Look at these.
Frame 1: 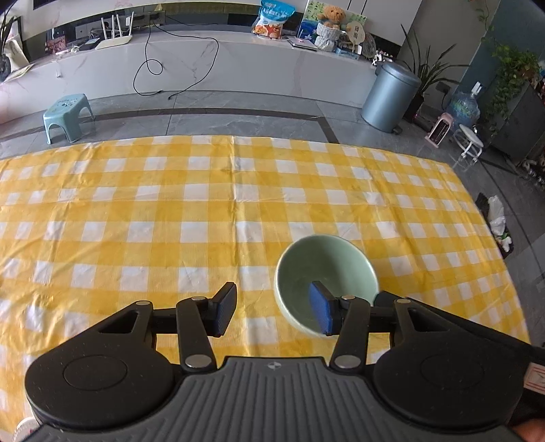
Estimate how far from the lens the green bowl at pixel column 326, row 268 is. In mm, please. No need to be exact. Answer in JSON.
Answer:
{"answer_mm": 241}
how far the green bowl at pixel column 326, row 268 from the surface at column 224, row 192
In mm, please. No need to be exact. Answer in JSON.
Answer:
{"answer_mm": 151}
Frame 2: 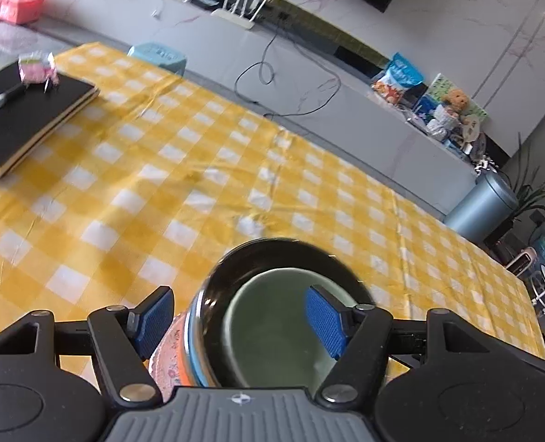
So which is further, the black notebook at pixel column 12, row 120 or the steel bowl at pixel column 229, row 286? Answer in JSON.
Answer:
{"answer": "black notebook"}
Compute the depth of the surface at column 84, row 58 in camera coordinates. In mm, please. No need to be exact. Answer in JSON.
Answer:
{"answer_mm": 458}
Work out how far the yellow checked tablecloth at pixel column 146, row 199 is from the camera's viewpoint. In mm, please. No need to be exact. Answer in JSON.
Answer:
{"answer_mm": 332}
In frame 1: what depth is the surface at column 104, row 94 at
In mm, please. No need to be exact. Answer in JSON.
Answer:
{"answer_mm": 996}
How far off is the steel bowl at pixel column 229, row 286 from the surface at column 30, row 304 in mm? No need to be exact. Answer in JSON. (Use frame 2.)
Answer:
{"answer_mm": 160}
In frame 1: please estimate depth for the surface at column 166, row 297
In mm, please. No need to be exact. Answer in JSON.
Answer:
{"answer_mm": 218}
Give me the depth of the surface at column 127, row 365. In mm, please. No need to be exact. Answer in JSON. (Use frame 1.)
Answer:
{"answer_mm": 51}
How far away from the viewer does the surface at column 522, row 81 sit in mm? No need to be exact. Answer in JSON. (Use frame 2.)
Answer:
{"answer_mm": 1429}
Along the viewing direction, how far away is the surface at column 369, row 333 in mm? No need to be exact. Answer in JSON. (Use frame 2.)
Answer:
{"answer_mm": 87}
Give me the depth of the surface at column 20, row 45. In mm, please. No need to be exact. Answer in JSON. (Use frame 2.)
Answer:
{"answer_mm": 1076}
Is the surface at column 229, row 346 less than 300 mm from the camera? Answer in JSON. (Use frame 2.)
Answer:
{"answer": true}
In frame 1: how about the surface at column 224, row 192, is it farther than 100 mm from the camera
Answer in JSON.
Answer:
{"answer": true}
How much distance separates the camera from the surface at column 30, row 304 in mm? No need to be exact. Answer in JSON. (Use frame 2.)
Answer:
{"answer_mm": 207}
